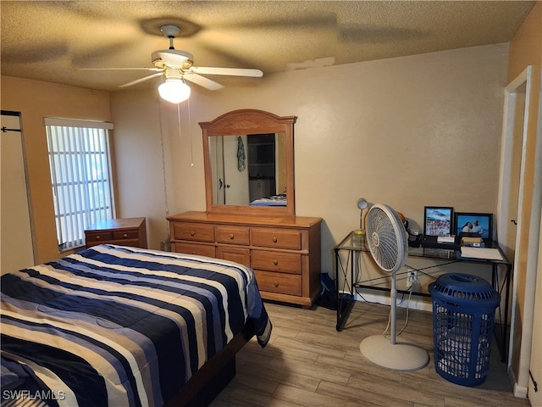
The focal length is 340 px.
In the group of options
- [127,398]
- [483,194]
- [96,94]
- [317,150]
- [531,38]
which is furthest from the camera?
[96,94]

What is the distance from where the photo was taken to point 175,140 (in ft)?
13.9

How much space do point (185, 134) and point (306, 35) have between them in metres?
2.16

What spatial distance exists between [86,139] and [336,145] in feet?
10.3

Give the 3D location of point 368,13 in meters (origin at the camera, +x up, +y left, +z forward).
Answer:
(1.17, -0.60, 2.12)

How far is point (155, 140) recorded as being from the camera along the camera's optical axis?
435 centimetres

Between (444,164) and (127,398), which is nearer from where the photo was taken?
(127,398)

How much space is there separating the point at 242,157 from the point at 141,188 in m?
1.60

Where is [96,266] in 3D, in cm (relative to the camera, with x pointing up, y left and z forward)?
(-45, 124, 243)

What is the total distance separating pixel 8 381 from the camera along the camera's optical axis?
115cm

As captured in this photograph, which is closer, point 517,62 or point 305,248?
point 517,62

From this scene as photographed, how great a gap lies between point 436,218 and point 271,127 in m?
1.85

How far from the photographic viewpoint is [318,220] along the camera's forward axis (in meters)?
3.46

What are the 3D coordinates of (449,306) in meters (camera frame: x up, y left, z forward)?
(-0.67, -1.17, 2.24)

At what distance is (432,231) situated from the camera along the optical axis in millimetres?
3109

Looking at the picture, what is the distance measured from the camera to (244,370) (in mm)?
2434

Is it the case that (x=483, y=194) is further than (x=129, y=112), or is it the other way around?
(x=129, y=112)

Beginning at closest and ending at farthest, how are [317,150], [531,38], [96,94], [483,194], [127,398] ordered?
[127,398]
[531,38]
[483,194]
[317,150]
[96,94]

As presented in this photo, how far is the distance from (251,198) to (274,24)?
1943 mm

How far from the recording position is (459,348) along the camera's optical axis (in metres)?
2.24

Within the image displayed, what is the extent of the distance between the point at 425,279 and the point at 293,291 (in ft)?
4.11

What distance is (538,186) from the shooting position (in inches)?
77.4

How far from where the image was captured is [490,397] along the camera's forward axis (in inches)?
83.3
